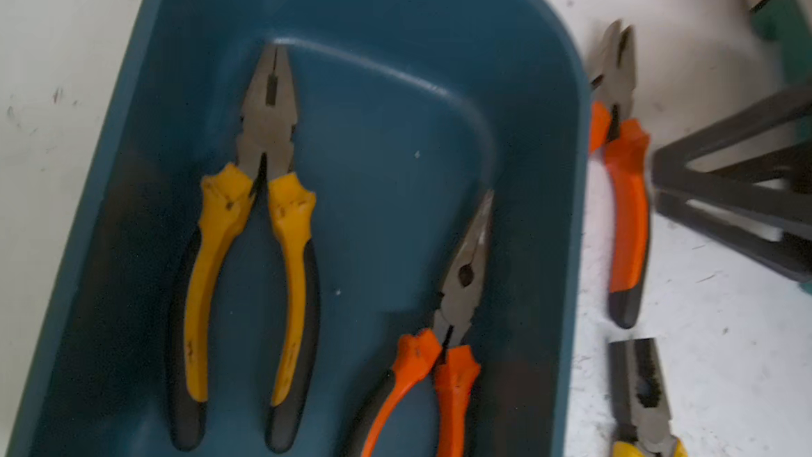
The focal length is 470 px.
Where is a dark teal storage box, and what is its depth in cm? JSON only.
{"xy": [435, 63], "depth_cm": 23.1}
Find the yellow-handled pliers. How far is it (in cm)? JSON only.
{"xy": [264, 145], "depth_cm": 20.0}
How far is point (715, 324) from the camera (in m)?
0.274
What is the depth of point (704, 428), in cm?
26.1
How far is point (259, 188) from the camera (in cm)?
20.9
